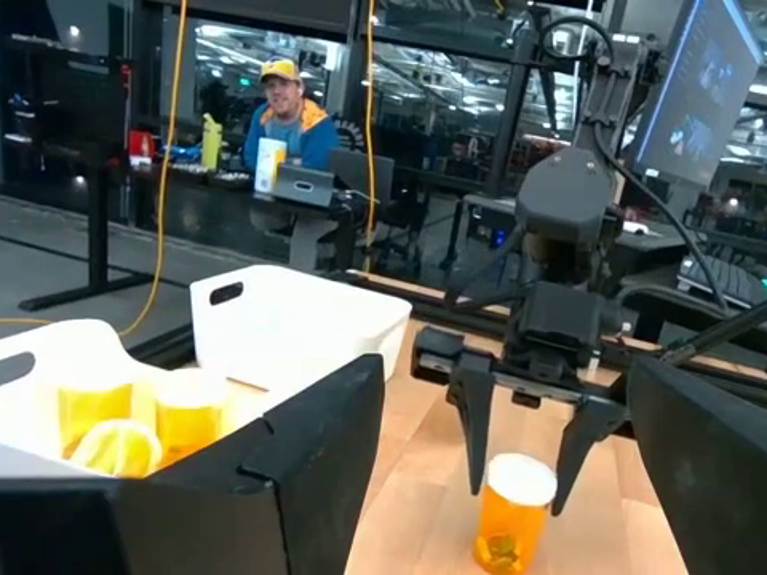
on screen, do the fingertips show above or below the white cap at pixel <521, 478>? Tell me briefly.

In the photo, the fingertips are above the white cap at pixel <521, 478>.

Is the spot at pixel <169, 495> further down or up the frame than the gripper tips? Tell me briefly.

The spot at pixel <169, 495> is further down in the frame.

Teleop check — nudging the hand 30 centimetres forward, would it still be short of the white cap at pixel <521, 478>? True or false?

False.

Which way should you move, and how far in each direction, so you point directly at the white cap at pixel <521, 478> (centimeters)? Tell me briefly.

Adjust 2.9 centimetres right and 17.4 centimetres down.

